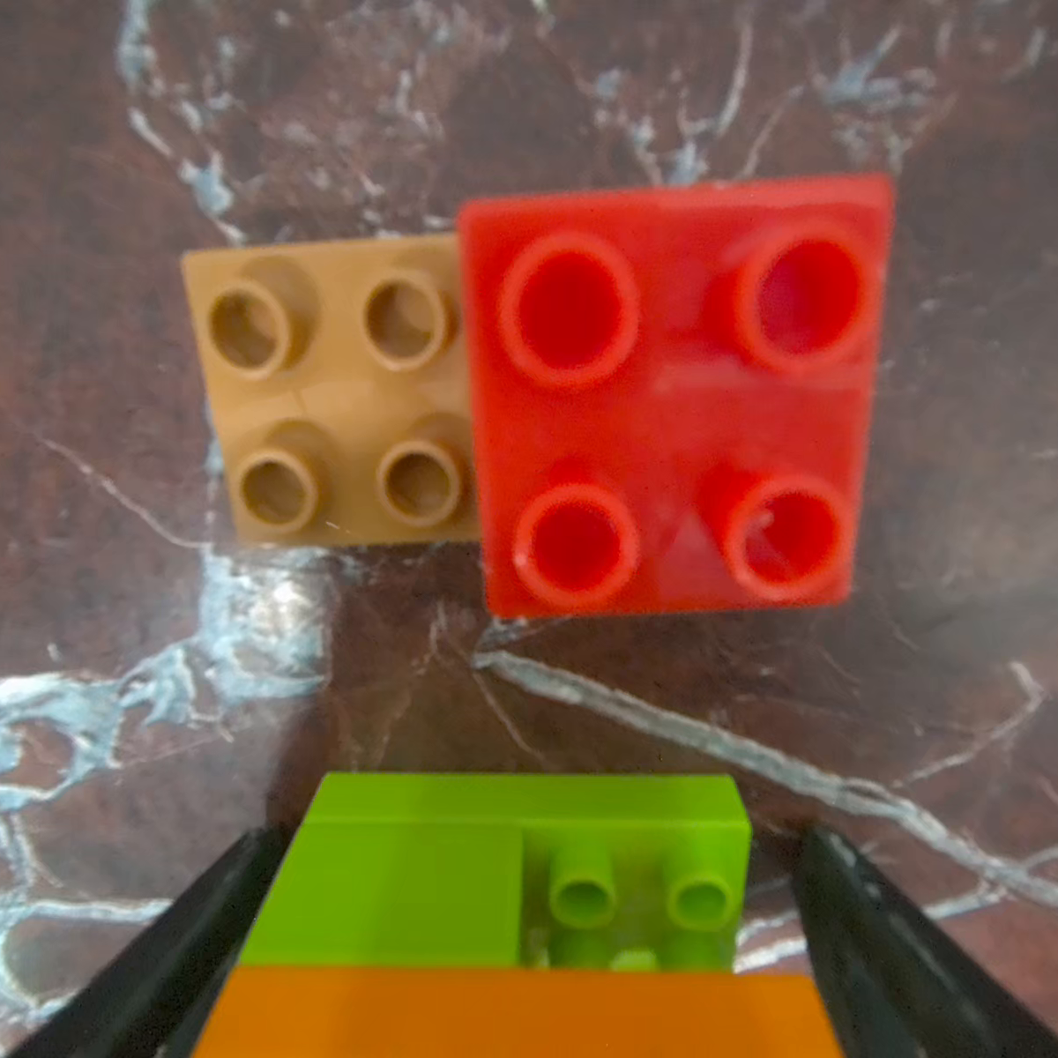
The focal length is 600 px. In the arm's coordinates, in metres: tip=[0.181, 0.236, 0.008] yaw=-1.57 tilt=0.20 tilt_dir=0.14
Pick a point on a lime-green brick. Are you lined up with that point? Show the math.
Lime-green brick: pixel (417, 881)
Where the gripper would land: (538, 858)
Gap right in the picture ~ -0.015 m
Gap up in the picture ~ 0.012 m, ignoring height (the point only appears below the landing spot because of the viewpoint)
Picture right, in the arm's axes = (cos(yaw), sin(yaw)) = (cos(-1.57), sin(-1.57)) = (0.001, -1.000)
Picture up, in the arm's axes = (-sin(yaw), cos(yaw)) = (1.000, 0.001)
Move = gap right * picture right + gap up * picture up = -0.015 * (0.001, -1.000) + 0.012 * (1.000, 0.001) = (0.012, 0.015) m
New position = tip + move = (0.181, 0.236) + (0.012, 0.015) = (0.193, 0.251) m
Length of the move = sqrt(0.012**2 + 0.015**2) = 0.019 m
Lined up (within 0.02 m)? 0.019 < 0.02, so yes
